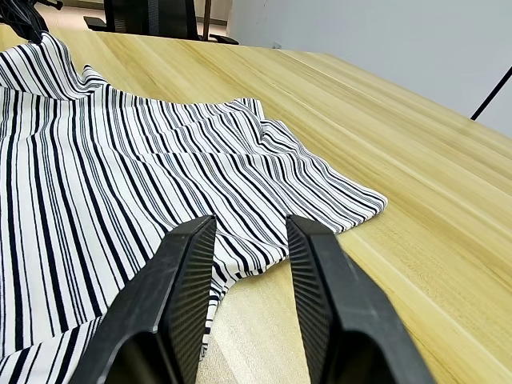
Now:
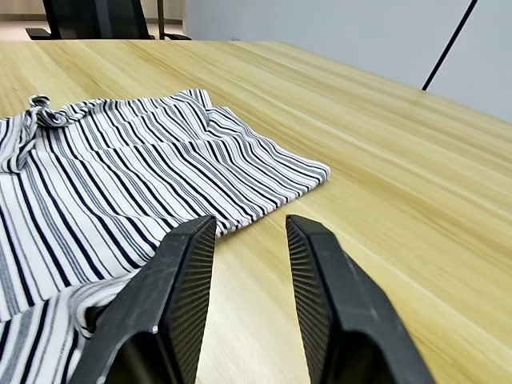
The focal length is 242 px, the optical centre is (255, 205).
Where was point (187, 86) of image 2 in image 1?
[239, 93]
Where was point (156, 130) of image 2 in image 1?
[212, 138]
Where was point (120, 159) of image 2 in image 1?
[179, 165]
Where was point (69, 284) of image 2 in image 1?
hidden
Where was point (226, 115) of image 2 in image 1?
[281, 130]
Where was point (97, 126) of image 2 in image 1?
[156, 127]
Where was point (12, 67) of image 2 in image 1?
[74, 55]
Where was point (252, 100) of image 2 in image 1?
[302, 114]
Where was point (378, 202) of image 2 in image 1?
[437, 243]
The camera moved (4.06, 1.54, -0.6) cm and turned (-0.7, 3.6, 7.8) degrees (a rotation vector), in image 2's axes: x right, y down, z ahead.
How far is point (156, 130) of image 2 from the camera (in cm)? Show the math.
Same point in image 1: (212, 138)
Lens distortion: small
Corrected for the turn = (212, 138) rotated by (0.7, -3.6, -7.8) degrees = (187, 141)
Shift in x = 187 − 156 = 31 px
Pixels from centre = 187 − 255 = -68 px
Depth = (focal length × move right − pixels from centre × move ahead) / shift = (242 × 4.06 − (-68) × (-0.6)) / 31 = (982.52 − 40.8) / 31 = 941.72 / 31 = 30.4 cm
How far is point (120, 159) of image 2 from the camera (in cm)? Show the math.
Same point in image 1: (179, 165)
Lens distortion: small
Corrected for the turn = (179, 165) rotated by (0.7, -3.6, -7.8) degrees = (157, 173)
Shift in x = 157 − 120 = 37 px
Pixels from centre = 157 − 255 = -98 px
Depth = (focal length × move right − pixels from centre × move ahead) / shift = (242 × 4.06 − (-98) × (-0.6)) / 37 = (982.52 − 58.8) / 37 = 923.72 / 37 = 25.0 cm
